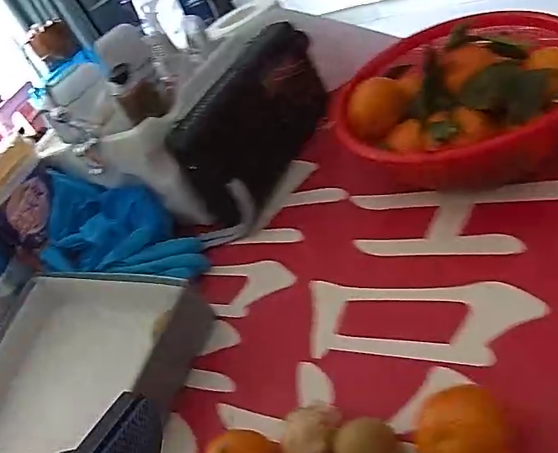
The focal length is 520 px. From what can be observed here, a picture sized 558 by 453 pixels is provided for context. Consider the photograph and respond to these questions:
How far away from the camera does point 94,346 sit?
362 millimetres

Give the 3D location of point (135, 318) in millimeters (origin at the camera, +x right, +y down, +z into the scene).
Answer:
(-104, 64, 358)

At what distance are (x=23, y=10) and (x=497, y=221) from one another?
8.606ft

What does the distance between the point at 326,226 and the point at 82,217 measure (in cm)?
22.2

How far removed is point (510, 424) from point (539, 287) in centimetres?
7.0

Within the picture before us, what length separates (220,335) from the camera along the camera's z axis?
0.310m

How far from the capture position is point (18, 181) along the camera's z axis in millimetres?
404

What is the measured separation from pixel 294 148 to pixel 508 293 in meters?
0.225

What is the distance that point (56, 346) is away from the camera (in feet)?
1.282

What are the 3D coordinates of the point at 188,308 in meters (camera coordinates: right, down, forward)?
(-0.054, 0.048, 0.300)

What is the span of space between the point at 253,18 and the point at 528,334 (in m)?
0.343

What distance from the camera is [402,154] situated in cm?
25.6

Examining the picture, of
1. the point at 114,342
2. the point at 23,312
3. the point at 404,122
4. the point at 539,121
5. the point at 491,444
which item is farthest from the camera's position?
the point at 23,312

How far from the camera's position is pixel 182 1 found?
1847 millimetres

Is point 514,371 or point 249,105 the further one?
point 249,105

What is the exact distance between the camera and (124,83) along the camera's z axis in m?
0.334

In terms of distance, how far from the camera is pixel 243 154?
0.360 m

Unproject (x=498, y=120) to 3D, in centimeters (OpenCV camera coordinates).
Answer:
(11.4, -5.7, 25.3)

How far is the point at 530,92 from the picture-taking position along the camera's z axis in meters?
0.241

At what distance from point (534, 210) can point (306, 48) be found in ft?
0.802

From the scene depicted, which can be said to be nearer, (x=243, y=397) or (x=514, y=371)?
(x=514, y=371)

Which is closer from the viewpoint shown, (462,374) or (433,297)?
(462,374)

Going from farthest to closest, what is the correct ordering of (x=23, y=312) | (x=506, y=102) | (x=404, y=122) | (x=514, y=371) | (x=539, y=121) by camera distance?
(x=23, y=312) → (x=404, y=122) → (x=506, y=102) → (x=539, y=121) → (x=514, y=371)
